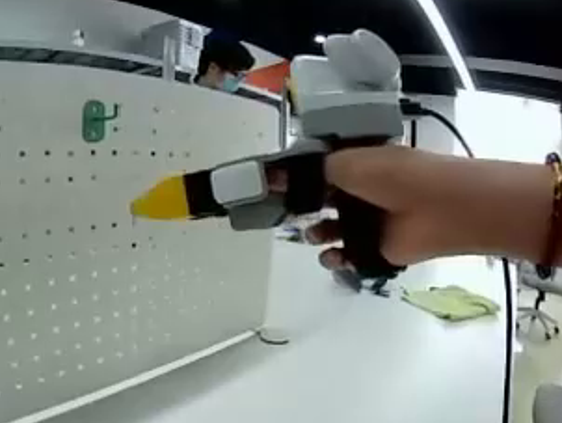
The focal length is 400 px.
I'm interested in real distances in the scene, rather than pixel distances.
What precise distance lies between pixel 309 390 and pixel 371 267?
0.28 metres

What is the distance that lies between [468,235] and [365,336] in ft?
1.68

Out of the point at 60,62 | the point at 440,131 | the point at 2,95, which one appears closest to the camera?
the point at 2,95

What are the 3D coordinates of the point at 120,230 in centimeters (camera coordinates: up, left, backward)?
(-1.7, 17.1, -39.7)

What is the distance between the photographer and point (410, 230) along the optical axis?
21.8cm

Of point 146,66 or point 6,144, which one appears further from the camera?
point 146,66

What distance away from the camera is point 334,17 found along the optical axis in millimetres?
4201

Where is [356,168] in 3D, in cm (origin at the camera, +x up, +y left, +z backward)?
(2.5, -4.3, -22.3)

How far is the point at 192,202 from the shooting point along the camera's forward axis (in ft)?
0.80

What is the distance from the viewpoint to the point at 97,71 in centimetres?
35.6

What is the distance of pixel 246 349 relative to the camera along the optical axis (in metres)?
0.57

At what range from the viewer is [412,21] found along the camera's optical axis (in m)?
4.07

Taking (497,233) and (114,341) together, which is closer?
(497,233)

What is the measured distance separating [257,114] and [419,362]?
45.5 centimetres

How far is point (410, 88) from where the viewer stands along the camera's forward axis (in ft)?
18.46

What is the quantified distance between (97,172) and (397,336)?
22.59 inches

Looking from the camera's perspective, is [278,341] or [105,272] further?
[278,341]

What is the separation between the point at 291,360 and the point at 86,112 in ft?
1.41

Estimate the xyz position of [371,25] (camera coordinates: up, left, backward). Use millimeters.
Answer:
(2266, -1182, -4322)

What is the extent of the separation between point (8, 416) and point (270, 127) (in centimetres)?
53.0

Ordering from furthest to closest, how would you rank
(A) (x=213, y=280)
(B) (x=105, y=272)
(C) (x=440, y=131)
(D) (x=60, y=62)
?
1. (C) (x=440, y=131)
2. (D) (x=60, y=62)
3. (A) (x=213, y=280)
4. (B) (x=105, y=272)

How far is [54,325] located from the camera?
33.6 centimetres

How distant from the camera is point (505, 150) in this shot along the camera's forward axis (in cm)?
480.0
